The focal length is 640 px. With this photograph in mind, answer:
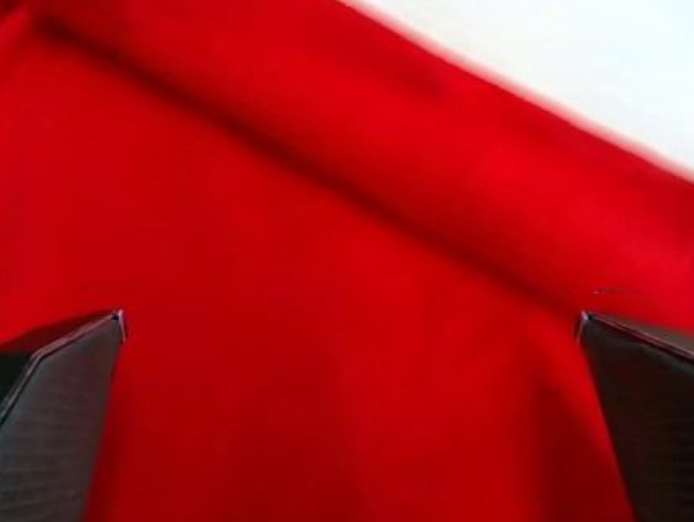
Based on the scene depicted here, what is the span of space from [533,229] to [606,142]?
40mm

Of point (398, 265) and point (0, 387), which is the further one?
point (398, 265)

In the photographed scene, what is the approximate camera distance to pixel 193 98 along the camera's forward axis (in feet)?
0.537

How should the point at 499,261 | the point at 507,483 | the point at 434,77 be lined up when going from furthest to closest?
the point at 434,77
the point at 499,261
the point at 507,483

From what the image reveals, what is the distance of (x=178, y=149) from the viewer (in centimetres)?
15.5

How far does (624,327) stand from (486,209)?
4.9cm

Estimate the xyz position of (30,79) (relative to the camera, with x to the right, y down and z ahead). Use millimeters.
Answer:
(-87, -50, 171)

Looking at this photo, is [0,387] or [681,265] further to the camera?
[681,265]

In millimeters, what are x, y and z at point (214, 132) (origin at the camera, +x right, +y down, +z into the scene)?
(-33, -32, 157)

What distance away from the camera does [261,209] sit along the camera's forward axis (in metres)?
0.142

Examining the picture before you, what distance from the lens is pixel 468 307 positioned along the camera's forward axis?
127 millimetres

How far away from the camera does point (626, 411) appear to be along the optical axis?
0.088m

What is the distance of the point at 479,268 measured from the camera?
0.131 metres

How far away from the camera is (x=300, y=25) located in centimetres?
18.5

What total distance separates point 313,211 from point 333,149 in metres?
0.016

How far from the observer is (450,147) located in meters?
0.146

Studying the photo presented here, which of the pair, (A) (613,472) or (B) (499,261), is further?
(B) (499,261)

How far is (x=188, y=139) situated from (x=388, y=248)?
5.9cm

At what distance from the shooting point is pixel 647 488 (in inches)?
3.25

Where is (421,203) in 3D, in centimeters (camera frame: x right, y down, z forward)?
(1.6, -1.2, 13.7)

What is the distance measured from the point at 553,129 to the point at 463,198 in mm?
38

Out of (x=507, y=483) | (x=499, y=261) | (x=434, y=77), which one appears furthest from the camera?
(x=434, y=77)

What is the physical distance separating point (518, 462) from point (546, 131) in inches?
3.41
